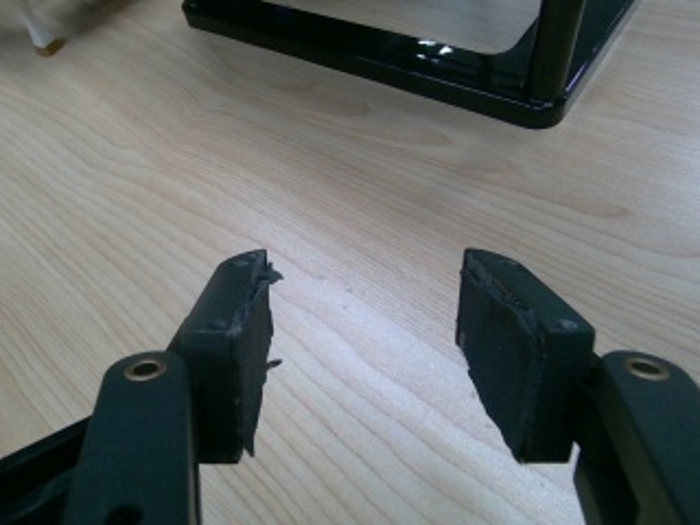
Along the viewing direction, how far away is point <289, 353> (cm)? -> Estimated at 19 cm.
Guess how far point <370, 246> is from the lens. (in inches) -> Somewhere near 8 in.
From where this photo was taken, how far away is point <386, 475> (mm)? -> It's 162 mm away.
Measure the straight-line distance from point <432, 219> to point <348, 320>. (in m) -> Best guess: 0.06 m.
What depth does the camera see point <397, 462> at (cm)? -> Its depth is about 16 cm.
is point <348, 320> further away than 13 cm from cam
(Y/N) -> Y
